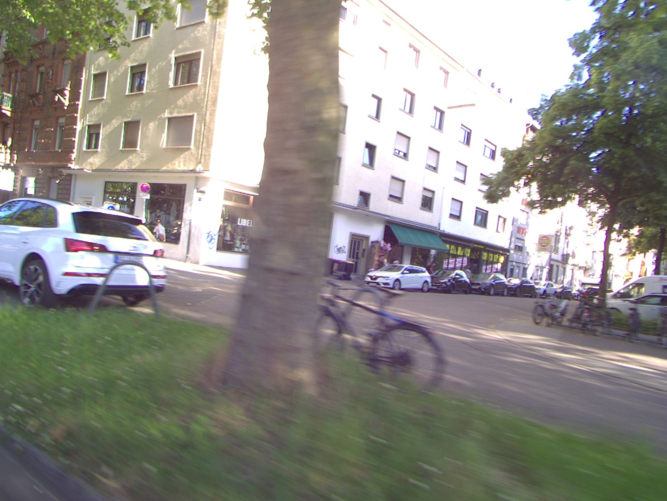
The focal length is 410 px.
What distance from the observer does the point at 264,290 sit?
2962 mm

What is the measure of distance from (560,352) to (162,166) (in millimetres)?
18664

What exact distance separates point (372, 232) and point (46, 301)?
21.7 m

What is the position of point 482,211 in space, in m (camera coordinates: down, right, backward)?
(-3.24, 13.01, -36.26)

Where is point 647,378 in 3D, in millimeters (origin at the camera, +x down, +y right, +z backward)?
(2244, 5736, -7491)

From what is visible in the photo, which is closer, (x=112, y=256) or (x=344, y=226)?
(x=112, y=256)

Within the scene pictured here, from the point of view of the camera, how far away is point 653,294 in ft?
57.0

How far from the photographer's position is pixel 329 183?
10.3 ft

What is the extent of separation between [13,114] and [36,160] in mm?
4960

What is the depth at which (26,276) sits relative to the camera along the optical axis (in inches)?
238

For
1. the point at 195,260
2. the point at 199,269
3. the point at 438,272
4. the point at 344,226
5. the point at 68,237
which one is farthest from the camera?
the point at 438,272

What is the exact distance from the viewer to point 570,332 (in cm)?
1288

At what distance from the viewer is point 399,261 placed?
25.2m

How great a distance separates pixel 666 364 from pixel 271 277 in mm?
10436

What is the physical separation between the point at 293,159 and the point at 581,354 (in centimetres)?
916

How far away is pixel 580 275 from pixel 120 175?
57143mm

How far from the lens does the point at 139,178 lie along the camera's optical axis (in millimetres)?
21324

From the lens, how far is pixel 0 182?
91.3 ft

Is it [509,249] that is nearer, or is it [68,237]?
[68,237]

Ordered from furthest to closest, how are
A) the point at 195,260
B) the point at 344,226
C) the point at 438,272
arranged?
the point at 438,272
the point at 344,226
the point at 195,260

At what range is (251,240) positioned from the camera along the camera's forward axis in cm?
308

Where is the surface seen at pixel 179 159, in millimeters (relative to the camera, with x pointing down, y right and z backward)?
(-4186, -7432, -19823)

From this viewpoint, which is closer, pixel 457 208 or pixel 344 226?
pixel 344 226
